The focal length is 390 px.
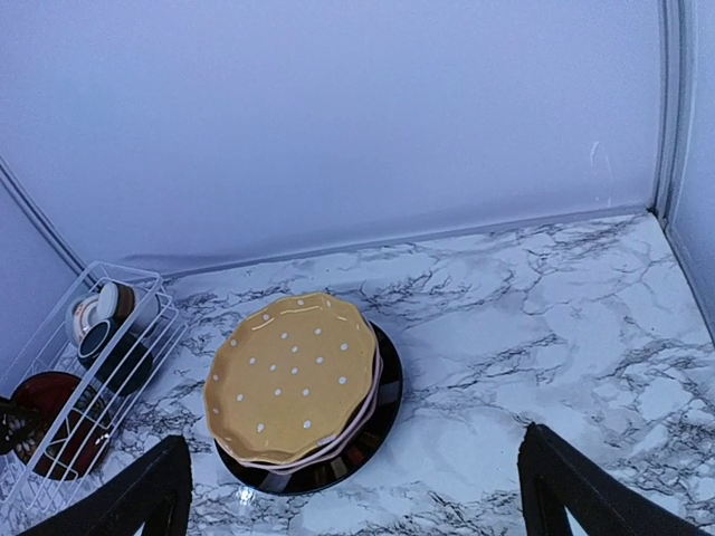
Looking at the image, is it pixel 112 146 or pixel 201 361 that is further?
pixel 112 146

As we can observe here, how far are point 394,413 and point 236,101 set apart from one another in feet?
1.379

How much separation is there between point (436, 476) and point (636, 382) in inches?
8.25

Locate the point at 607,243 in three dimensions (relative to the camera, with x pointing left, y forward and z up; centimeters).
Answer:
(-32.3, 40.7, 2.6)

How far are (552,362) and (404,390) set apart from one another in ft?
0.503

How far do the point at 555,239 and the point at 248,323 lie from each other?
1.295 feet

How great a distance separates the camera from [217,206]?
60.0 centimetres

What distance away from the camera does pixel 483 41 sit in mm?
352

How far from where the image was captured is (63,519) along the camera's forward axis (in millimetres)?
49

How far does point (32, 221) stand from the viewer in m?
0.708

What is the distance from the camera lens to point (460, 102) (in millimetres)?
410

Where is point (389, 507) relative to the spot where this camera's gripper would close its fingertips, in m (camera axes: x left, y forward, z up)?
(-0.034, 0.201, -0.164)

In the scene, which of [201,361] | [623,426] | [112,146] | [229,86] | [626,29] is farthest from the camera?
[112,146]

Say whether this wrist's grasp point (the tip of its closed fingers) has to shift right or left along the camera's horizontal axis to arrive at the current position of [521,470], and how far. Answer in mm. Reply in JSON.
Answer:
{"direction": "right", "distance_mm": 47}

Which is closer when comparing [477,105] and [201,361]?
[477,105]

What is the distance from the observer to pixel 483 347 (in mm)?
380

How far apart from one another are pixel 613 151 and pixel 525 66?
0.165 meters

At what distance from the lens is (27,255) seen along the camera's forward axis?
2.274ft

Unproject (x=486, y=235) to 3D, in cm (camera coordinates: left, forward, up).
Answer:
(-18.6, 49.7, 4.0)

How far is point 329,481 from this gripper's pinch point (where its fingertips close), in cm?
25.4

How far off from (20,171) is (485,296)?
0.959 meters

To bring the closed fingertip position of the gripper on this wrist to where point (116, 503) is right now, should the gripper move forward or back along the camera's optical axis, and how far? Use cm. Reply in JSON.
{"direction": "back", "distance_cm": 3.6}

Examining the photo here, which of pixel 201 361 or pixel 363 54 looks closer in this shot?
pixel 363 54

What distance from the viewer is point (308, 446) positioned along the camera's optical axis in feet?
1.008

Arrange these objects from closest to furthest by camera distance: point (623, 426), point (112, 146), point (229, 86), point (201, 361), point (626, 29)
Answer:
point (623, 426), point (626, 29), point (229, 86), point (201, 361), point (112, 146)

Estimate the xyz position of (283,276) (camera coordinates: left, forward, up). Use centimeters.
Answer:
(10.1, 58.8, -1.8)

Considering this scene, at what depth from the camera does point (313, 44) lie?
39.3 cm
